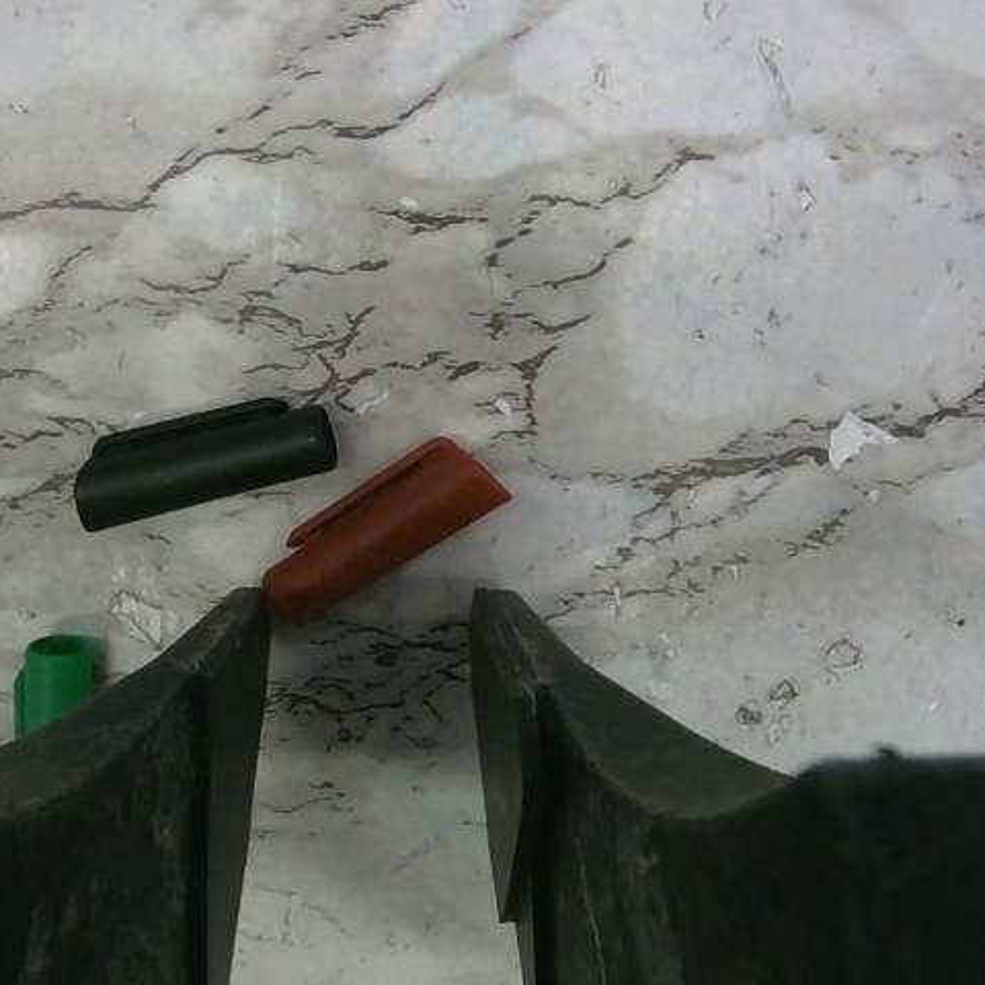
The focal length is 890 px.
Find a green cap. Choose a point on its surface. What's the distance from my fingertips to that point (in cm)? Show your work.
Where the fingertips would meet: at (371, 608), depth ≈ 14.9 cm
Green cap: at (52, 682), depth ≈ 15.0 cm
Forward = object depth − fingertip depth = 15.0 − 14.9 = 0.1 cm
Right of the fingertips ≈ -5.4 cm
Down from the fingertips ≈ 1.3 cm
Total distance = √(forward² + right² + down²) = √(0.1² + (-5.4)² + 1.3²) = 5.6 cm
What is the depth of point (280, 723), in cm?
15.9
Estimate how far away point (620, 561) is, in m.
0.149
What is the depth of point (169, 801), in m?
0.083
